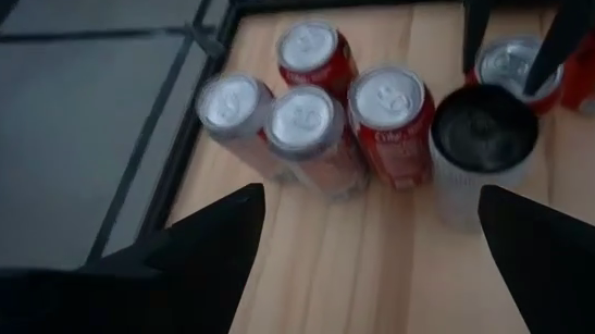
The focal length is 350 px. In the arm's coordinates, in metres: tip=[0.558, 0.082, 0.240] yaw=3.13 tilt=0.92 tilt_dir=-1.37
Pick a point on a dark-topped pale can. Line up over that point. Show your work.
Dark-topped pale can: pixel (480, 149)
Where the gripper would land: (429, 298)
Offset right in the picture ~ 0.043 m
Offset up in the picture ~ 0.053 m
Picture right, in the arm's axes = (cos(yaw), sin(yaw)) = (cos(3.13), sin(3.13)) = (-1.000, 0.012)
Picture up, in the arm's axes = (-sin(yaw), cos(yaw)) = (-0.012, -1.000)
Move = offset right * picture right + offset up * picture up = 0.043 * (-1.000, 0.012) + 0.053 * (-0.012, -1.000) = (-0.044, -0.052) m
New position = tip + move = (0.558, 0.082) + (-0.044, -0.052) = (0.514, 0.030) m
Distance to move = sqrt((-0.044)**2 + (-0.052)**2) = 0.068 m
Lined up to begin with (within 0.02 m)? 0.068 >= 0.02, so no
